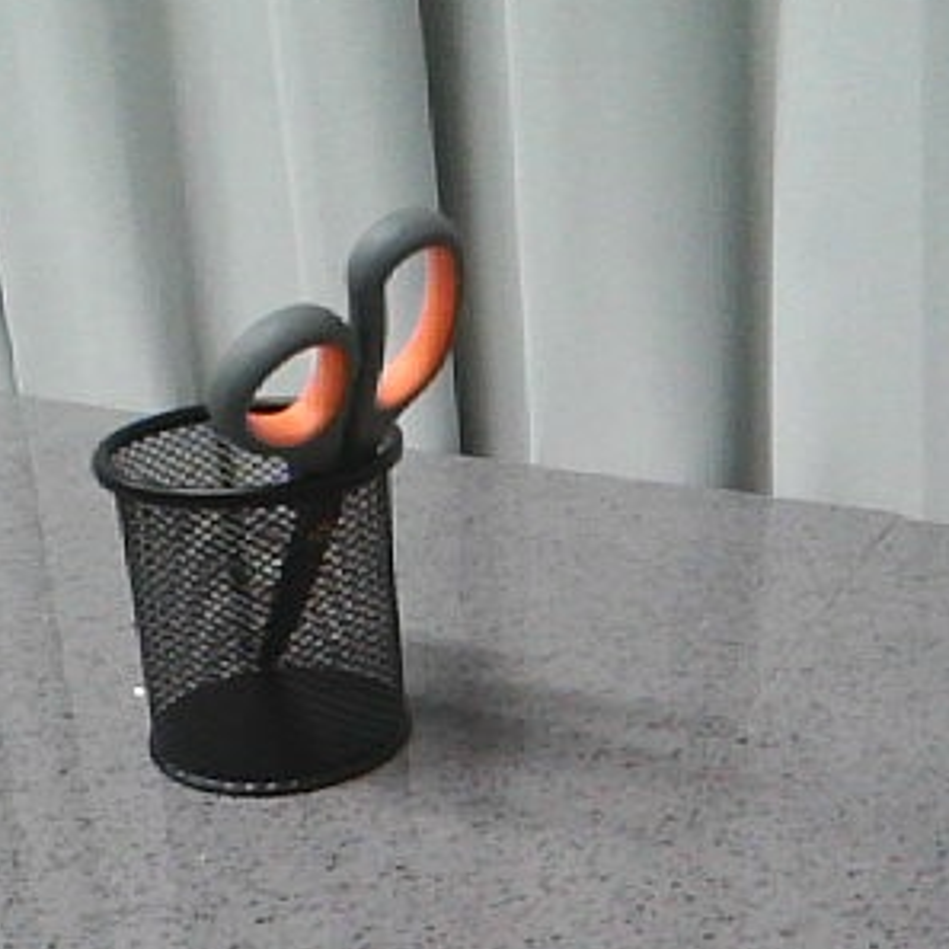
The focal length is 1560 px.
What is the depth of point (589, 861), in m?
0.42
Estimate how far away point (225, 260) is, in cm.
79.4
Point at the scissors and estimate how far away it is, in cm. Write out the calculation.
Pixel: (337, 423)
Edge pixels: (265, 451), (442, 216)
Apparent size = √((442 - 265)² + (451 - 216)²) = 294 px
True size ≈ 7.4 cm
Depth = focal length · true size / apparent size = 1560 · 7.4 / 294 = 39.3 cm
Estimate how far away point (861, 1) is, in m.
0.58
